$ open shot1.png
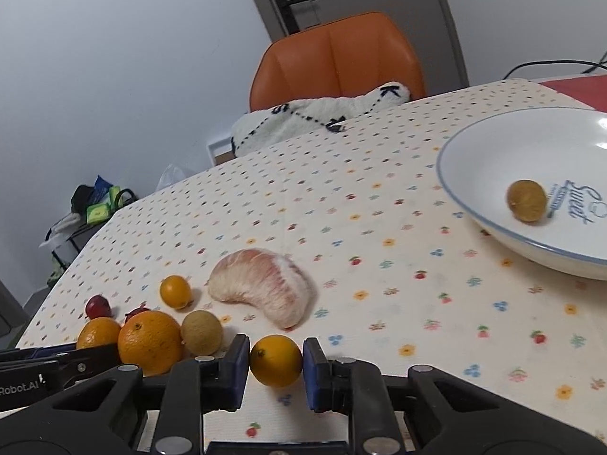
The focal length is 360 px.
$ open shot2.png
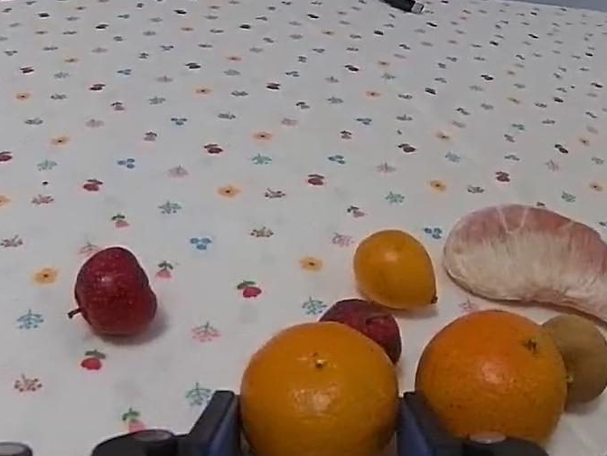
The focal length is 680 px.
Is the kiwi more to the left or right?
right
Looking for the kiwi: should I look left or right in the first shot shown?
left
